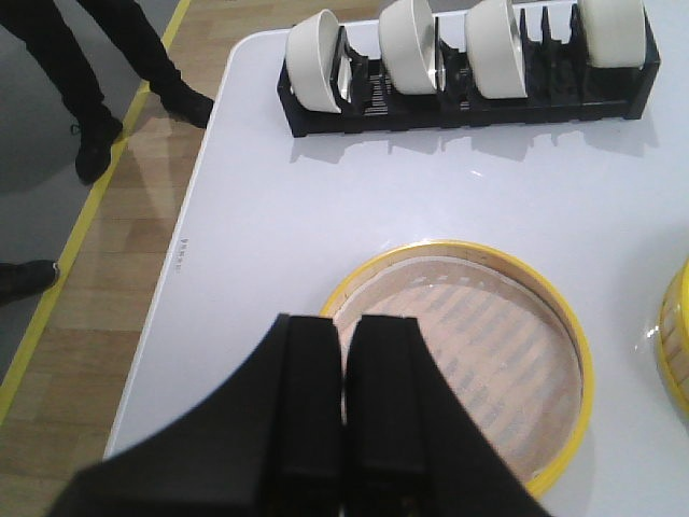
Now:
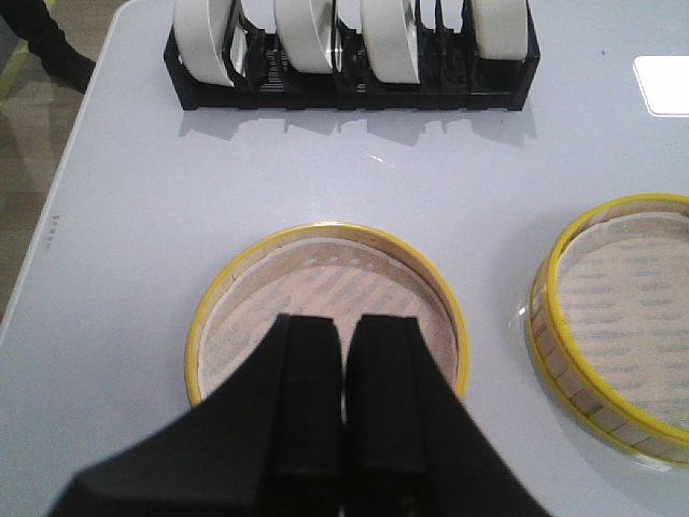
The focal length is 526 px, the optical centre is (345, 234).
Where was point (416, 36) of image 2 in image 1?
[521, 50]
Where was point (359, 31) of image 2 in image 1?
[462, 50]
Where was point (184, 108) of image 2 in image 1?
[294, 135]
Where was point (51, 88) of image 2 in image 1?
[169, 123]
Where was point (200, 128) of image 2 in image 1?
[309, 154]
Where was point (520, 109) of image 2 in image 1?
[639, 117]
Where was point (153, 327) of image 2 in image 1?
hidden
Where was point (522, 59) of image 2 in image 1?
[640, 66]
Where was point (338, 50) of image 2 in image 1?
[441, 70]
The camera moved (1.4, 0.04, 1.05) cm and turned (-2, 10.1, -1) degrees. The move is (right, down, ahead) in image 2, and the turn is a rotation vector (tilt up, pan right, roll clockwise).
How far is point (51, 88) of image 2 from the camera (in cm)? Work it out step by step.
In image 1: (169, 123)
Lens distortion: small
Corrected for the turn = (169, 123) rotated by (2, -10.1, 1) degrees = (59, 90)
Shift in x = 59 - 51 = 8 px, too small to triangulate
Estimated depth ≈ 185.1 cm
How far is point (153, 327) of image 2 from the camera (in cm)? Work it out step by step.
In image 1: hidden, so can't triangulate
Estimated depth ≈ 49.3 cm
